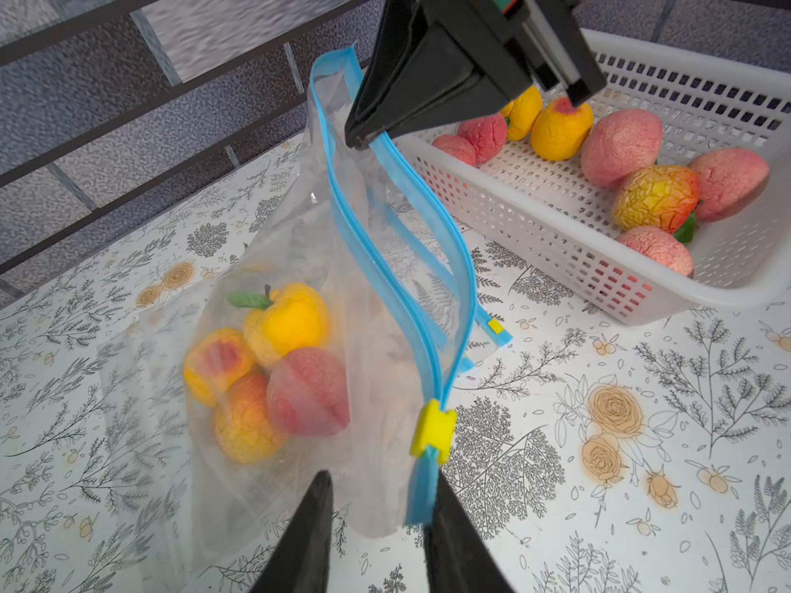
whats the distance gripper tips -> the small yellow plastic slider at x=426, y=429 2.4 cm
